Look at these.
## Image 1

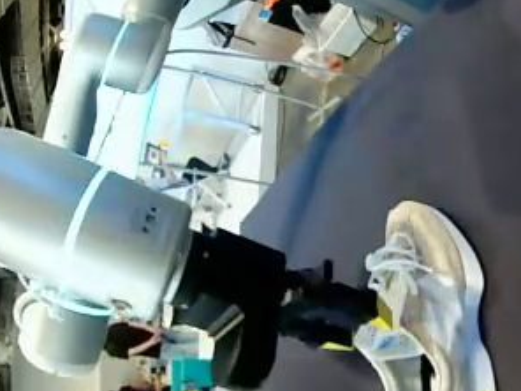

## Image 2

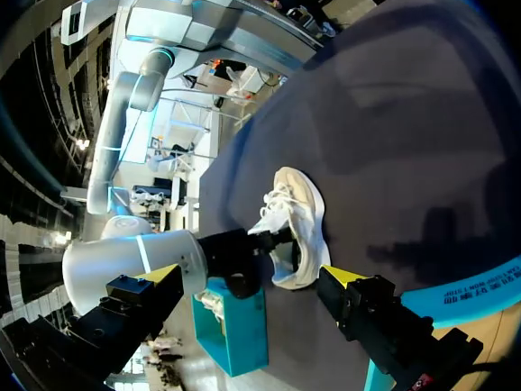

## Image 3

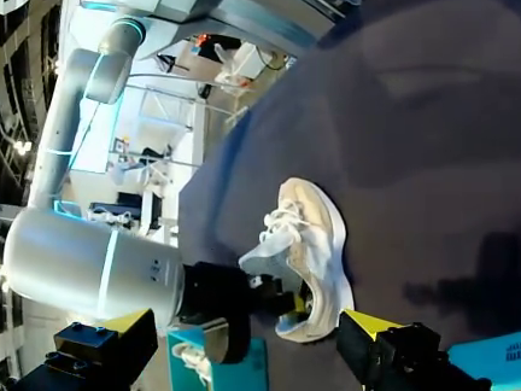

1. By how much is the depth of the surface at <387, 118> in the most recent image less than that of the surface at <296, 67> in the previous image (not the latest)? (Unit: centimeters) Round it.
40
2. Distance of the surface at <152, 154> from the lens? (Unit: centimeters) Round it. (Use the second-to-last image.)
357
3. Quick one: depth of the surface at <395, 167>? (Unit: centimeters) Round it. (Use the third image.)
34
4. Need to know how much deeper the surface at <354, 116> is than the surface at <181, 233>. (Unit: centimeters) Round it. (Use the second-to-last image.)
12
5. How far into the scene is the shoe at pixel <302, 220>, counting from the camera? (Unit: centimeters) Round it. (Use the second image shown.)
37
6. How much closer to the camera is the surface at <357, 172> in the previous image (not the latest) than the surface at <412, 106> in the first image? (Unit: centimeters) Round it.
19
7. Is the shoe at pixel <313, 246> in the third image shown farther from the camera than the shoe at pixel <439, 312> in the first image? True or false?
True.
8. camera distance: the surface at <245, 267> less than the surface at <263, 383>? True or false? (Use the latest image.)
True.
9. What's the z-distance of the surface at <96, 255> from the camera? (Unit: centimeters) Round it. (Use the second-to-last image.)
15
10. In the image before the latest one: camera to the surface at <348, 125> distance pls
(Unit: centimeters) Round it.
37
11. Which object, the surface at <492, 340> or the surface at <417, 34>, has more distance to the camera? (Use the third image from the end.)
surface at <417, 34>
